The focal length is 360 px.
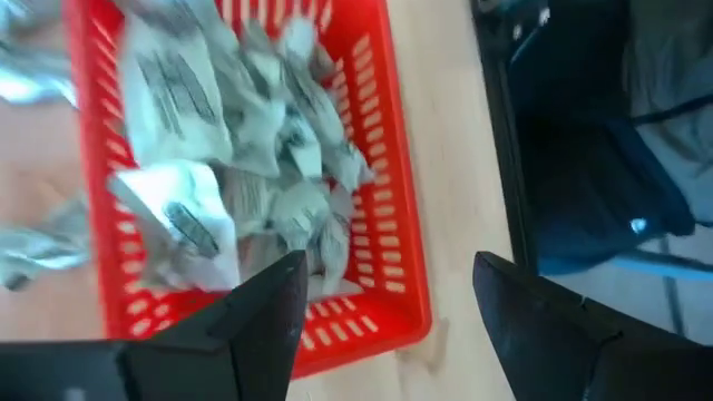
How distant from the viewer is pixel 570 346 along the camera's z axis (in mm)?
65

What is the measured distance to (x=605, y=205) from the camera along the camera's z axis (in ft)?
1.582

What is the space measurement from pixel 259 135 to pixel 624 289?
1.810 meters

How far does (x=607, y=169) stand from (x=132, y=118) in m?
0.543

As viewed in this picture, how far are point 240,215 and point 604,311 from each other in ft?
0.381

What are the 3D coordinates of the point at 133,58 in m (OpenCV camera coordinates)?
(-0.076, -0.049, 0.120)

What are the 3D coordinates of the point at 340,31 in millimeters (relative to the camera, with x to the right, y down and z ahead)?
(-9, -80, 168)

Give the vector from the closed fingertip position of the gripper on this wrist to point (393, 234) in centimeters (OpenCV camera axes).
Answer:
(0.5, -0.6, 5.1)

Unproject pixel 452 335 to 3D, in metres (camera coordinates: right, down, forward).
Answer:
(0.057, 0.080, 0.219)

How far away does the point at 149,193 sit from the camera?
0.113m

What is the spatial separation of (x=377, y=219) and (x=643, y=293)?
186.0 centimetres

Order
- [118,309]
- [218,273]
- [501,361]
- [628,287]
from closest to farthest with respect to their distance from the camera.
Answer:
1. [501,361]
2. [118,309]
3. [218,273]
4. [628,287]

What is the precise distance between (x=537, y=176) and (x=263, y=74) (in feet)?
1.409

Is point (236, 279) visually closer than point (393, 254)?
Yes

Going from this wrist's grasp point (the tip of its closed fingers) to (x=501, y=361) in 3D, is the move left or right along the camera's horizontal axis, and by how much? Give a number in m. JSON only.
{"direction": "right", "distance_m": 0.026}

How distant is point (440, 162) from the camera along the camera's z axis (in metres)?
0.225

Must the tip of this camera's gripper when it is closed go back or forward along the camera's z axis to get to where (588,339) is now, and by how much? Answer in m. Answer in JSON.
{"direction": "back", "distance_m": 0.049}

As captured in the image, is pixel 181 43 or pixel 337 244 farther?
pixel 337 244

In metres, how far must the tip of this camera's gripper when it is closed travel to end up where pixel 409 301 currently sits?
0.055

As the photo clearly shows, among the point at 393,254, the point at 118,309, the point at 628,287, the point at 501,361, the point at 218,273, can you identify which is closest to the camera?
the point at 501,361

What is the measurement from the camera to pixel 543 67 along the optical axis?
0.473 meters

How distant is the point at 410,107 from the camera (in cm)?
22.0

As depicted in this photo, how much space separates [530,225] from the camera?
0.815 ft

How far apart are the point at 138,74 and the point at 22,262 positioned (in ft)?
0.285

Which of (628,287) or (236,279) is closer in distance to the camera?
(236,279)

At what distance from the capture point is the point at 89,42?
0.366ft

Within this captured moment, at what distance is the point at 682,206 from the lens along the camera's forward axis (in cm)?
45.2
